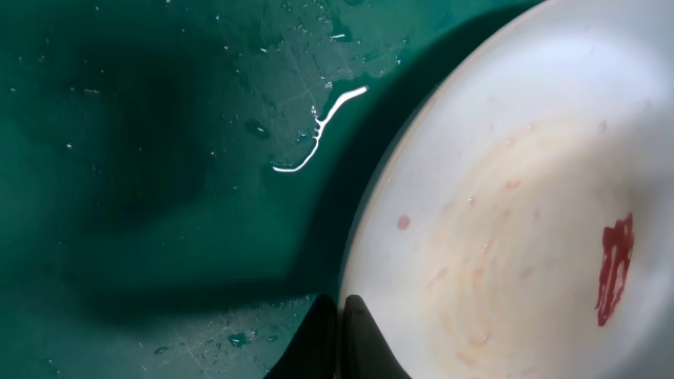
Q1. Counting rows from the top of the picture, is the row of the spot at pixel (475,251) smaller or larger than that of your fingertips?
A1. Smaller.

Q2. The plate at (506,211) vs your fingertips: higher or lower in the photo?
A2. Higher.

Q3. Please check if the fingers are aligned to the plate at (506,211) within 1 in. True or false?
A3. False.

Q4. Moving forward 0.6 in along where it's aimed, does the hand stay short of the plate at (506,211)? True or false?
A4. True.

